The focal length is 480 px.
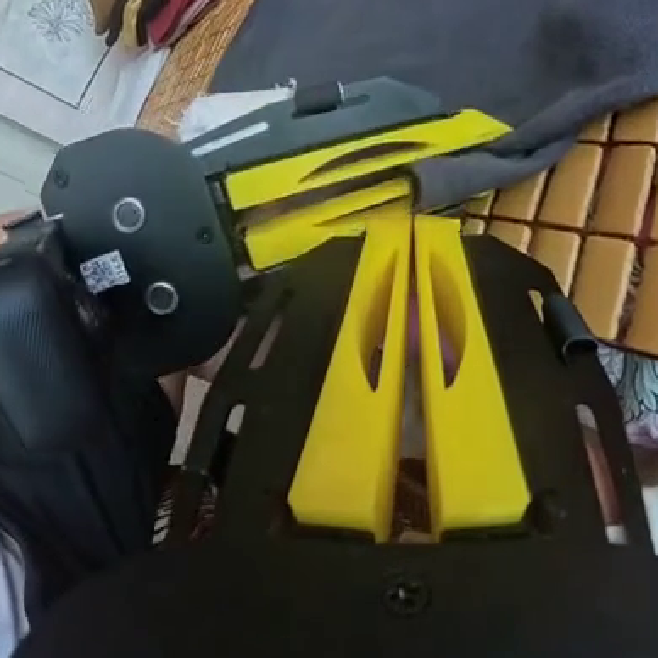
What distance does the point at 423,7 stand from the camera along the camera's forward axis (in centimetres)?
28.5

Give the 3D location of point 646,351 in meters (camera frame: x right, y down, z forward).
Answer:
(0.117, 0.014, 0.154)

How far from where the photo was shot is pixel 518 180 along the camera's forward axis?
191 millimetres

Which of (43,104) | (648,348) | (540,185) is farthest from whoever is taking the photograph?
(43,104)

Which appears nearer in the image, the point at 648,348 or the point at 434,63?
the point at 648,348

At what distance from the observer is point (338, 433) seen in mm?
74

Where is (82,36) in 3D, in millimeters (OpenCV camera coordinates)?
(-783, -813, 1159)

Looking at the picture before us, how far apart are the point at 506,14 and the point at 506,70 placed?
0.155ft

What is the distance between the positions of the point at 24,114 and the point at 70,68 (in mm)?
192

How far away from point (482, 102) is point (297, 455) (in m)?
0.22

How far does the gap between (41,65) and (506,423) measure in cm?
158.0

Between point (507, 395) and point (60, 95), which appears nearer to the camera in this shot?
point (507, 395)

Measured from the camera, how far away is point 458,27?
253 mm

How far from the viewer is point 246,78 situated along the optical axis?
0.48 meters

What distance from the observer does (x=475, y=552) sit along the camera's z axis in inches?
2.11

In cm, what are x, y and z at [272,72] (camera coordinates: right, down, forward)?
(-6.6, -25.7, 44.0)

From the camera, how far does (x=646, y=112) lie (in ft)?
0.53

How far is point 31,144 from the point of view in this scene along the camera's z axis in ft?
4.22

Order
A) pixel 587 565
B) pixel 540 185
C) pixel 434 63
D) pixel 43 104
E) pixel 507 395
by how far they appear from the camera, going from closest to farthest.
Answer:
pixel 587 565, pixel 507 395, pixel 540 185, pixel 434 63, pixel 43 104

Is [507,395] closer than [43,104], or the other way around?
[507,395]

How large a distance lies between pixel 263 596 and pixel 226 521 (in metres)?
0.01

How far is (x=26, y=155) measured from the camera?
130.7 centimetres

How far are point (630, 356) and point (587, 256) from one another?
0.05 meters
